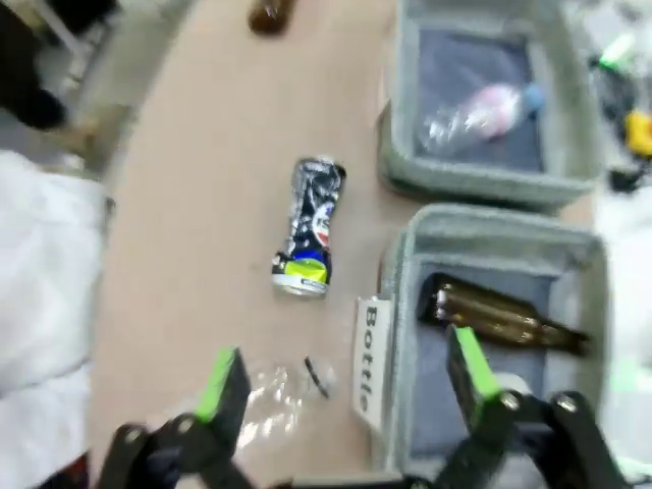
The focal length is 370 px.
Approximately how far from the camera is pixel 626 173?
52.8 cm

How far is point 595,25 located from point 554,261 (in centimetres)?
63.1

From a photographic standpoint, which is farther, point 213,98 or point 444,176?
point 213,98

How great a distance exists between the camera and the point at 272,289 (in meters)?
0.379

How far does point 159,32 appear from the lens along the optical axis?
5.042ft

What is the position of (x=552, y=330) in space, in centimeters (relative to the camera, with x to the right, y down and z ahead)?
(23.2, 8.2, 32.3)

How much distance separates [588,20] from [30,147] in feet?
6.767

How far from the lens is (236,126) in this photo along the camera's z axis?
0.419 meters

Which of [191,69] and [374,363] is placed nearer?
[374,363]

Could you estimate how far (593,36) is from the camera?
0.556 metres

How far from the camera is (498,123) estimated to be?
36.1 centimetres

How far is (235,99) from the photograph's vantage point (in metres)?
0.427

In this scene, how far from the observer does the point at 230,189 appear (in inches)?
15.85

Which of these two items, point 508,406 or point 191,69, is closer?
point 508,406

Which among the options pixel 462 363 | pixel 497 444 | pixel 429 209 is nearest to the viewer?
pixel 497 444

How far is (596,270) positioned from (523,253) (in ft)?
0.285

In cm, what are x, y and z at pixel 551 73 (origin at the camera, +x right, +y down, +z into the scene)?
(29.7, -23.3, 38.4)

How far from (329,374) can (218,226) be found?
198mm

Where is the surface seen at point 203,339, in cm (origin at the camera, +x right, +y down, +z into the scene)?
(-13.1, 9.5, 37.1)

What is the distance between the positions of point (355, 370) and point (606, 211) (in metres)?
0.538

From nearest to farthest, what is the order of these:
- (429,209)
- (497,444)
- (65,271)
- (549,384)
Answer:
(497,444) → (429,209) → (549,384) → (65,271)

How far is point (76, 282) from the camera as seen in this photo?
0.388m

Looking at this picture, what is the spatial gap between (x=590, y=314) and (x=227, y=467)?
1.297 feet
